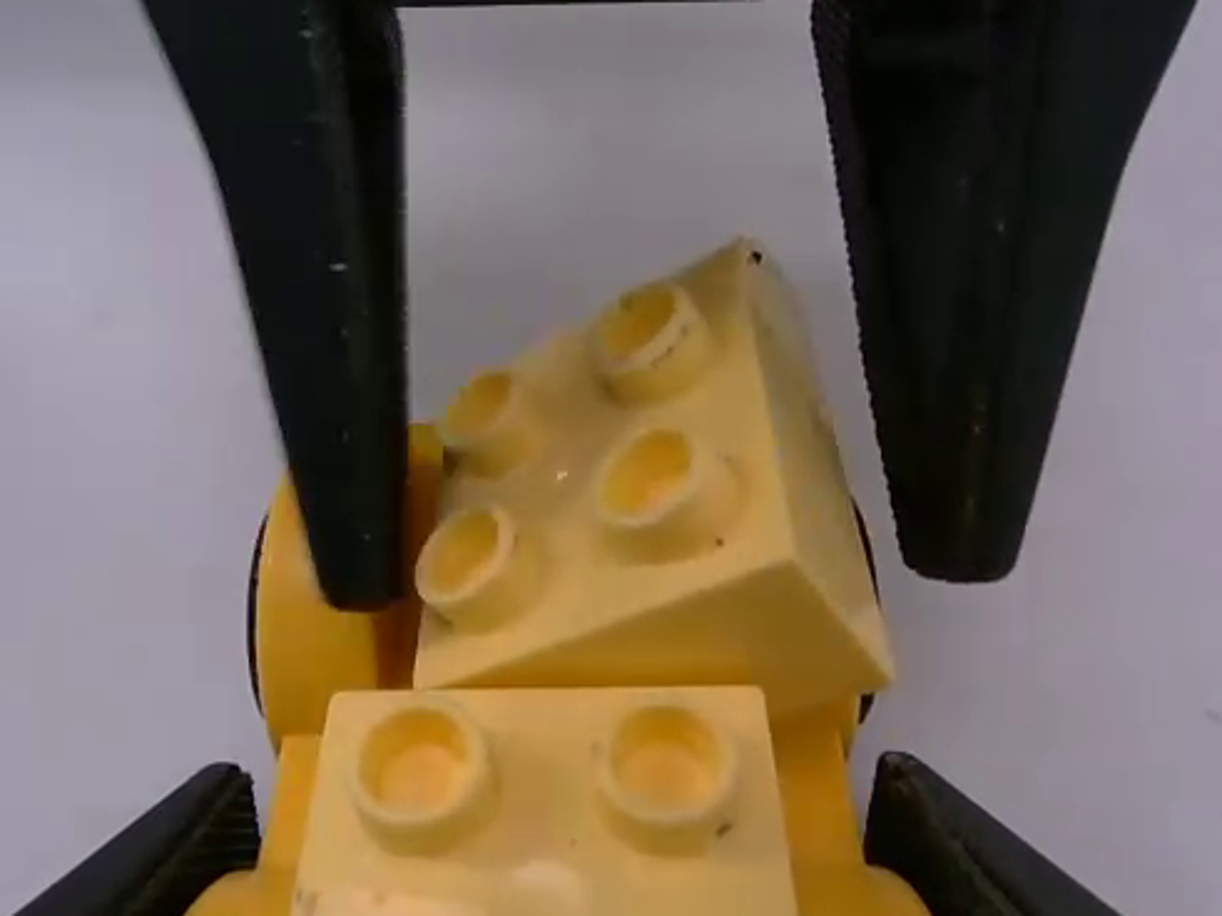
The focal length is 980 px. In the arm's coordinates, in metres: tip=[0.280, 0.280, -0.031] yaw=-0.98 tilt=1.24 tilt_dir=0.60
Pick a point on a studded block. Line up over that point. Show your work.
Studded block: pixel (546, 859)
Going straight down, the gripper lands at: (557, 814)
Gap right in the image ≈ 0.000 m
Gap up in the image ≈ -0.016 m
Image right, in the arm's axes = (cos(yaw), sin(yaw)) = (cos(-0.98), sin(-0.98)) = (0.557, -0.830)
Image up, in the arm's axes = (-sin(yaw), cos(yaw)) = (0.830, 0.557)
Move = gap right · image right + gap up · image up = 0.000 · (0.557, -0.830) + (-0.016) · (0.830, 0.557) = (-0.013, -0.009) m
Goal = tip + move = (0.280, 0.280) + (-0.013, -0.009) = (0.267, 0.271) m
Length of the move = √((-0.013)² + (-0.009)²) = 0.016 m
Lined up before moving (within 0.02 m)? 0.016 < 0.02, so yes
